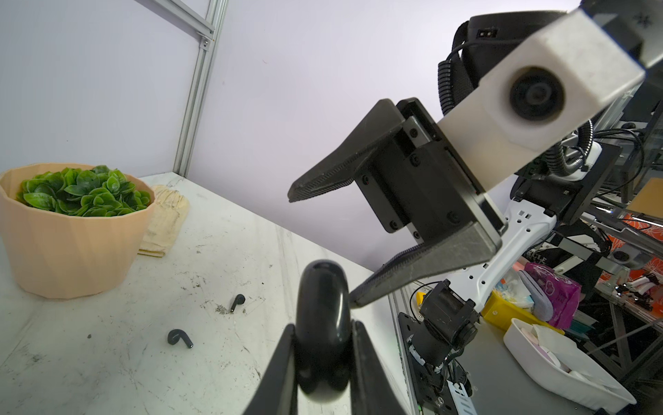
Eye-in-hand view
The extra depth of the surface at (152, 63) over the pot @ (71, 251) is 27.8 centimeters.
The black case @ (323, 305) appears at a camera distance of 8.2 centimeters.
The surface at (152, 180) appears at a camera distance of 61.5 centimeters.
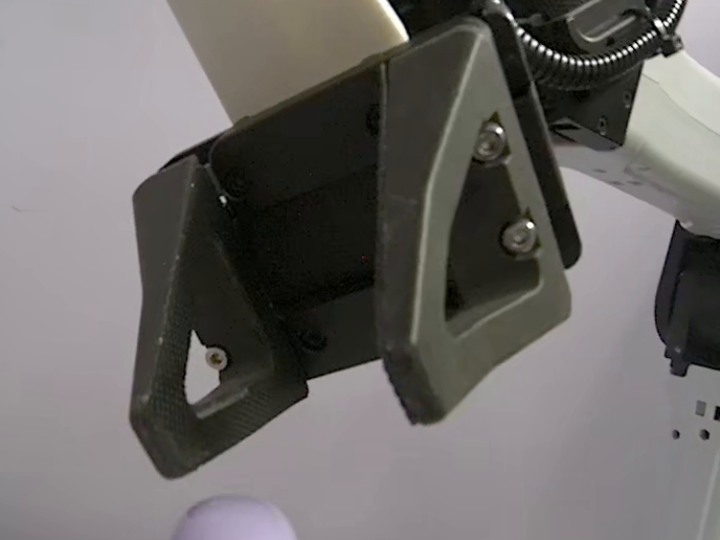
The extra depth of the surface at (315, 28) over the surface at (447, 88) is 2.9 centimeters.
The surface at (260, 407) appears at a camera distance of 16.9 centimeters.
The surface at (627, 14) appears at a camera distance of 28.9 centimeters.
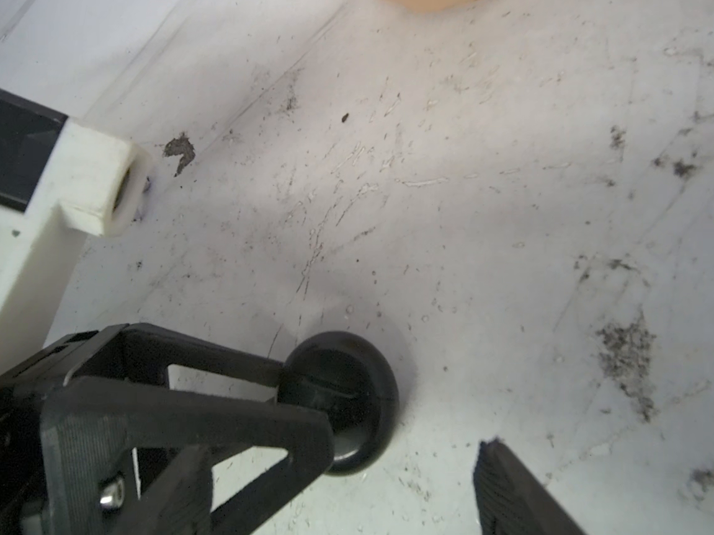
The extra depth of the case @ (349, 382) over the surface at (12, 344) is 3.6 centimeters.
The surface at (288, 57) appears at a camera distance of 23.1 centimeters.
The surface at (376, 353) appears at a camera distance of 16.9 centimeters.
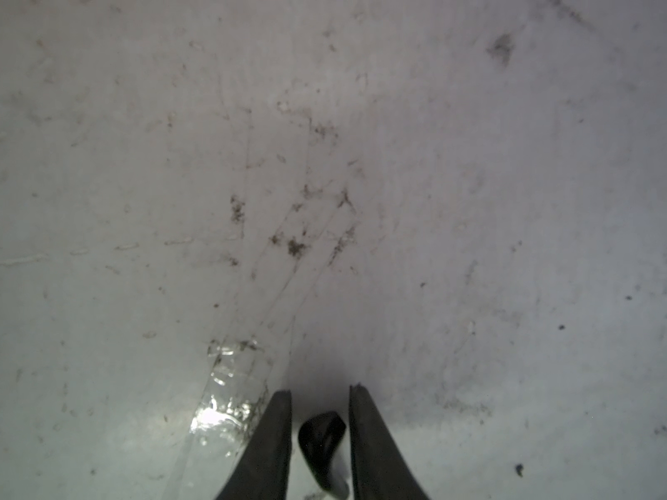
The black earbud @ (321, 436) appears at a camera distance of 9.6 centimeters.
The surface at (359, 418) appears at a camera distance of 7.9 centimeters.
